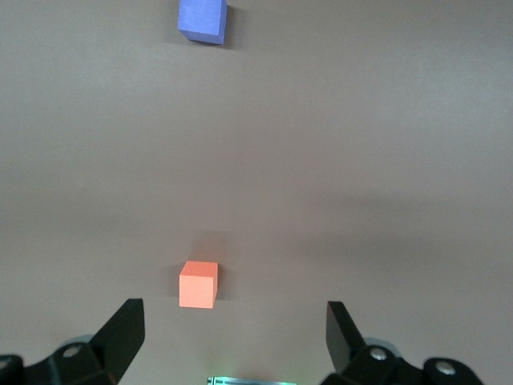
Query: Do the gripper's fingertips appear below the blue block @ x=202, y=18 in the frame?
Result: yes
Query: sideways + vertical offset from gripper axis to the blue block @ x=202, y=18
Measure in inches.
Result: 2.6 in to the left and 10.9 in up
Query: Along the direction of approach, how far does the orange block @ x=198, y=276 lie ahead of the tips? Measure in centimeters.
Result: 37.8 cm
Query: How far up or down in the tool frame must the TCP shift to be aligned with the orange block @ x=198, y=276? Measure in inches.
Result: 5.2 in down
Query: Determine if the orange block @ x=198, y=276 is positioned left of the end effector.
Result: yes
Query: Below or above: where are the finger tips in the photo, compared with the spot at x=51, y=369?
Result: above
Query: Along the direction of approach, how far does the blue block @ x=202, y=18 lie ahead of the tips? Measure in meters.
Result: 0.310 m
